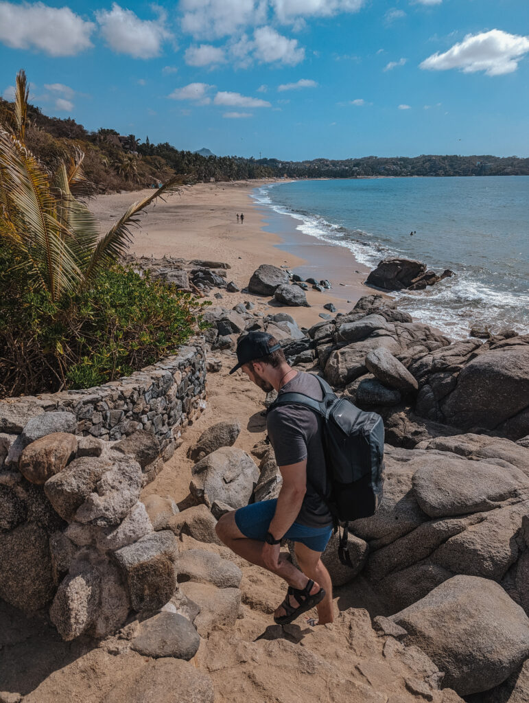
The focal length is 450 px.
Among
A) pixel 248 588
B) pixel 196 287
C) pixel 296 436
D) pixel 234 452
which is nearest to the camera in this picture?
pixel 296 436

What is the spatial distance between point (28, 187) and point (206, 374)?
4383 millimetres

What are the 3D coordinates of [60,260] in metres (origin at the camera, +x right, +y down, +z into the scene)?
(-2.56, -1.14, 5.65)

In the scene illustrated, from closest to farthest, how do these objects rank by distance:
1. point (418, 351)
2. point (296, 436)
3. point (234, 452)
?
point (296, 436), point (234, 452), point (418, 351)

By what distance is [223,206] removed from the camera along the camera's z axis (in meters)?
47.1

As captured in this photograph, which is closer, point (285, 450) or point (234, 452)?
point (285, 450)

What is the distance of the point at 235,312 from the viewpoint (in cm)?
1357

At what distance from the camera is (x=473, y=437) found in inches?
238

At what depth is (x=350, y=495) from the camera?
271 cm

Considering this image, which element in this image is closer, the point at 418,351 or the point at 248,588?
the point at 248,588

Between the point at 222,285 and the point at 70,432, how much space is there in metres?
13.1

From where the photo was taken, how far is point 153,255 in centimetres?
2038

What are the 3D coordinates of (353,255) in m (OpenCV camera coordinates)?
(5.01, -5.42, 25.56)

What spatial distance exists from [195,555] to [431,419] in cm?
488

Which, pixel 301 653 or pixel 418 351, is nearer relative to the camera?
pixel 301 653

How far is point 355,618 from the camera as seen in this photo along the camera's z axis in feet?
11.3

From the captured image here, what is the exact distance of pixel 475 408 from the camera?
7.07 meters

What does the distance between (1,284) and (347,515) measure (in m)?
4.89

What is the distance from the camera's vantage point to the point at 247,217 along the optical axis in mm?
38781

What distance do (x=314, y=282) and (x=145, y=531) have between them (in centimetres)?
1632

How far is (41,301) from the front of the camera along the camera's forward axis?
18.0 ft

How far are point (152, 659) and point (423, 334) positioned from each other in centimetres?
917

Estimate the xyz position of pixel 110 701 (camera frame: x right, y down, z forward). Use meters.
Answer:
(-0.82, 1.87, 2.42)
